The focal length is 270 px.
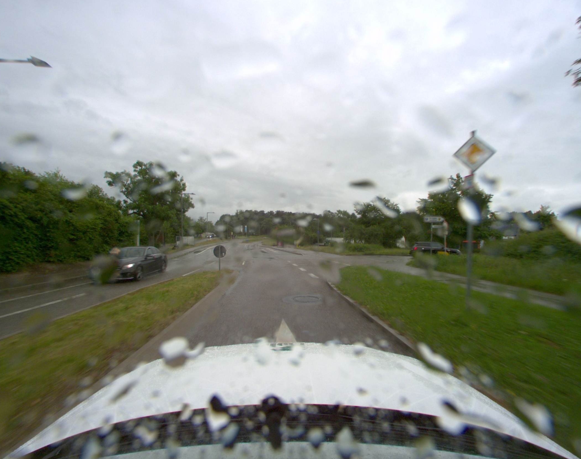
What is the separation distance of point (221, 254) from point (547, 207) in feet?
143

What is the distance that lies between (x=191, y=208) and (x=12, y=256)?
1272 inches

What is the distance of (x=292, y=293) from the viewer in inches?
311

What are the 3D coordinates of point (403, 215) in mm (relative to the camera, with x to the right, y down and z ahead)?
(15776, -1891, 38532)

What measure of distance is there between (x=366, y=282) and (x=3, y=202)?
544 inches

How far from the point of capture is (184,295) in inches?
270

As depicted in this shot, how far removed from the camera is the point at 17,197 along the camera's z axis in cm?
1069

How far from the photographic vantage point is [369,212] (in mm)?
38907

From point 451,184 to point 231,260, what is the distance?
2910 centimetres

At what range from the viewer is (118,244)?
18.8 metres

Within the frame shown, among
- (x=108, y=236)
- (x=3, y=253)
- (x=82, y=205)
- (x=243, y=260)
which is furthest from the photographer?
(x=243, y=260)

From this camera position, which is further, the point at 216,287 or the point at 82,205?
the point at 82,205

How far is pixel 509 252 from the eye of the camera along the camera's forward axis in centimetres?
1230

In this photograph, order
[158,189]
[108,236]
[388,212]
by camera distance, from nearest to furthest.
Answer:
[108,236] < [158,189] < [388,212]

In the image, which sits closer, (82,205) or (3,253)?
(3,253)

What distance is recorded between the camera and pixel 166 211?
34.3 m

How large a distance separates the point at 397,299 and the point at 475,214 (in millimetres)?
30155

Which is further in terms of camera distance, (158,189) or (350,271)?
(158,189)

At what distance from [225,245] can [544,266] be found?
1216 centimetres

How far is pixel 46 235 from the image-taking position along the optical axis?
40.2 ft

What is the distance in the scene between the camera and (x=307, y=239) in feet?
222

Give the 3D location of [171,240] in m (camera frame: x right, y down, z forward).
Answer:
(-29.67, 2.84, 64.78)

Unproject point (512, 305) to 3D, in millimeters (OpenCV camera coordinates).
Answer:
(3879, 1323, 4819)
